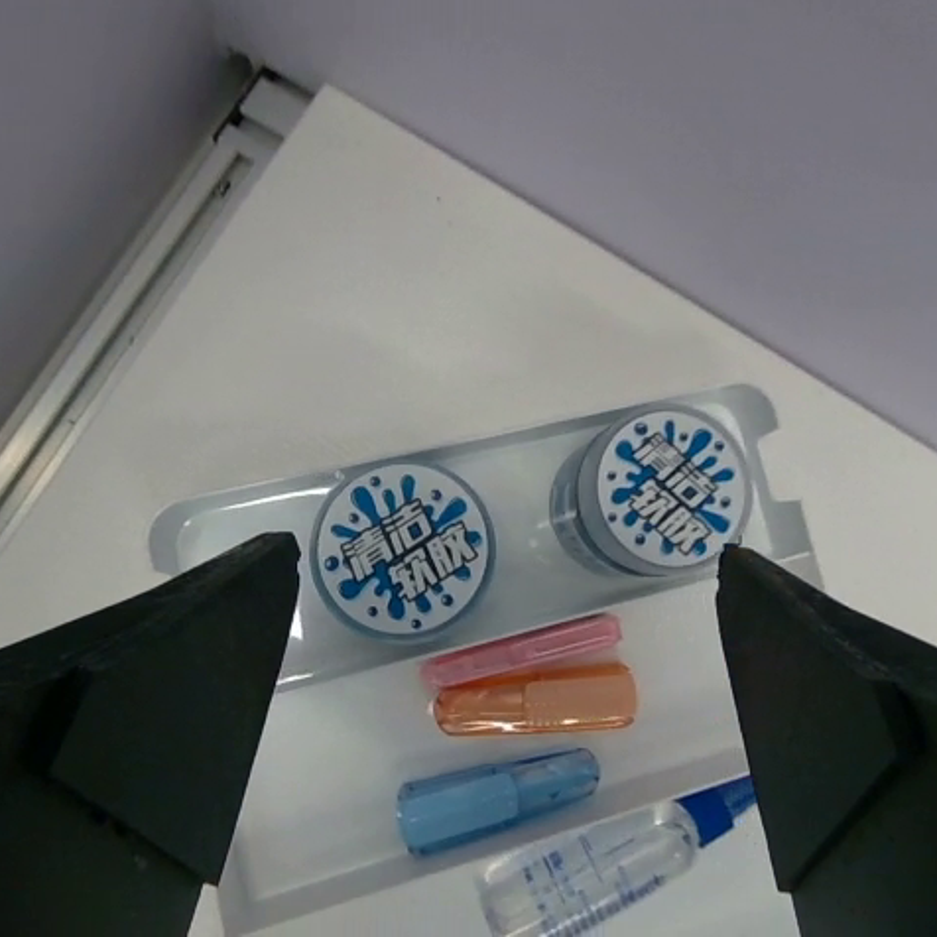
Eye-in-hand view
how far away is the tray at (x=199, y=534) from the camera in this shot It's 0.319m away.
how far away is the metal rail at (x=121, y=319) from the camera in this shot It's 0.347m away.
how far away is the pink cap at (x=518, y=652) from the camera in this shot It's 0.319m away.
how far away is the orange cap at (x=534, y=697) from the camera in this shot It's 0.324m away.
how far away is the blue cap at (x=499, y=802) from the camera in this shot It's 0.315m away.
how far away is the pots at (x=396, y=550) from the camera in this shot It's 0.265m away.
